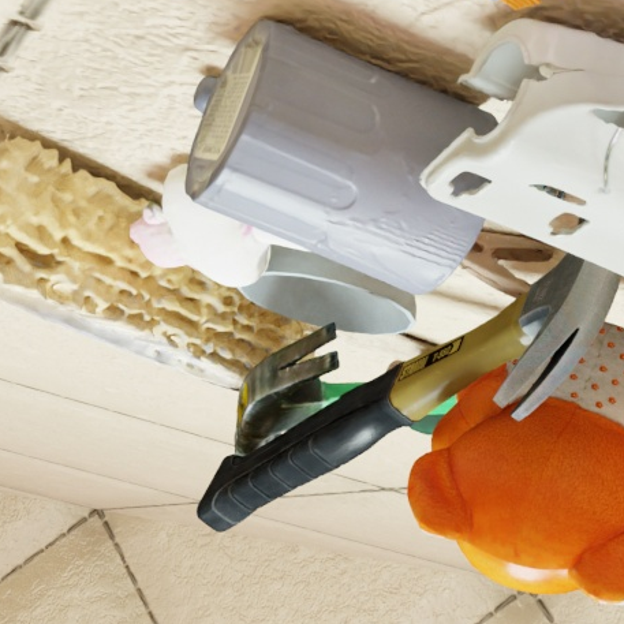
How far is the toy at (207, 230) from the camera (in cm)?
67.0
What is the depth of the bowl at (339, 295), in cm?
73.7
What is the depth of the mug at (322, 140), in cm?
52.9
